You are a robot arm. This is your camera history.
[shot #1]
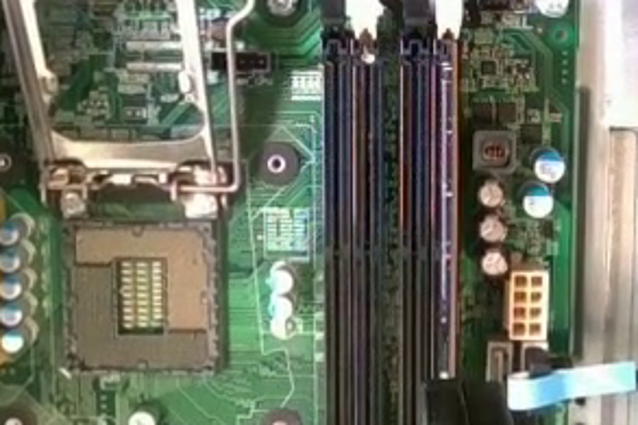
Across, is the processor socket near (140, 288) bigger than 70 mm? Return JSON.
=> {"result": false}
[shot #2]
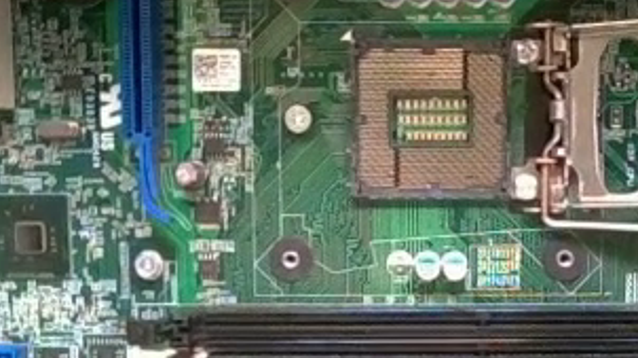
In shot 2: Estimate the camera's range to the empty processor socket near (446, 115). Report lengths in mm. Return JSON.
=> {"result_mm": 224}
